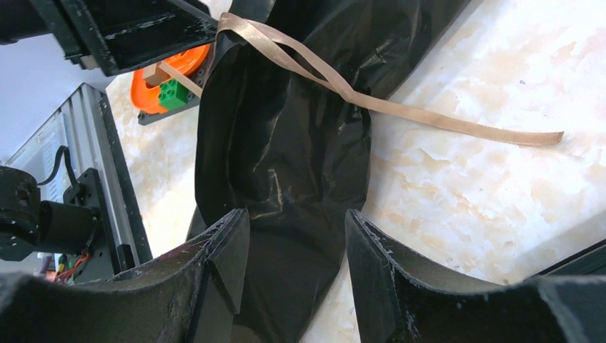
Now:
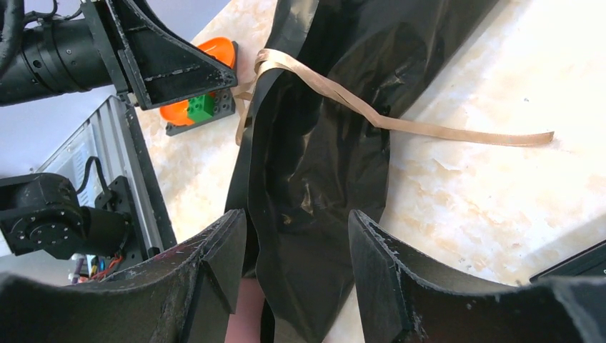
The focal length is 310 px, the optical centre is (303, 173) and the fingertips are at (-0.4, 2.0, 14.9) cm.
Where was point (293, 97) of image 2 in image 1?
[260, 81]
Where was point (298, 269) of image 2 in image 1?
[264, 270]
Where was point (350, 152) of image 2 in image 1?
[326, 140]
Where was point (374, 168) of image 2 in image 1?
[354, 158]
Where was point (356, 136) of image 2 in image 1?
[333, 122]
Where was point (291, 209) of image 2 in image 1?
[258, 203]
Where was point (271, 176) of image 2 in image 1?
[236, 167]
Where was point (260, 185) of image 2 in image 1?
[220, 175]
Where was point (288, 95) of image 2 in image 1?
[255, 78]
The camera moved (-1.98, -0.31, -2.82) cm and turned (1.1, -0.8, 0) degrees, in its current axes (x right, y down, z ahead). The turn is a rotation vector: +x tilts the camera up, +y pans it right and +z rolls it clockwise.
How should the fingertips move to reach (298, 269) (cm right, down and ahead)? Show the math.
Same point in image 1: (264, 270)
Lens distortion: small
Corrected for the turn = (264, 270) rotated by (-1.1, 0.8, 0) degrees = (268, 276)
Parallax in x = 268 - 298 = -30 px
Pixels from centre = 268 - 303 = -35 px
Depth = (focal length · move right - pixels from centre · move ahead) / parallax = (310 · (-1.98) - (-35) · (-2.82)) / (-30) = (-613.8 - 98.7) / (-30) = -712.5 / (-30) = 23.8 cm
Right of the camera = (x - centre x) · depth / focal length = (298 - 303) · 23.8 / 310 = -0.4 cm
Down from the camera = (y - centre y) · depth / focal length = (269 - 173) · 23.8 / 310 = 7.4 cm
From the fingertips = (right, down, depth) - fingertips = (-0.4, 7.4, 23.8) - (-0.4, 2.0, 14.9) = (0.0, 5.4, 8.9) cm
Between the fingers? no
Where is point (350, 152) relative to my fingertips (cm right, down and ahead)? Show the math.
Same point in image 1: (326, 140)
Lens distortion: small
Corrected for the turn = (326, 140) rotated by (-1.1, 0.8, 0) degrees = (330, 146)
Parallax in x = 330 - 350 = -20 px
Pixels from centre = 330 - 303 = 27 px
Depth = (focal length · move right - pixels from centre · move ahead) / parallax = (310 · (-1.98) - 27 · (-2.82)) / (-20) = (-613.8 - (-76.14)) / (-20) = -537.66 / (-20) = 26.9 cm
Right of the camera = (x - centre x) · depth / focal length = (350 - 303) · 26.9 / 310 = 4.1 cm
Down from the camera = (y - centre y) · depth / focal length = (152 - 173) · 26.9 / 310 = -1.8 cm
From the fingertips = (right, down, depth) - fingertips = (4.1, -1.8, 26.9) - (-0.4, 2.0, 14.9) = (4.5, -3.8, 12.0) cm
Between the fingers? no
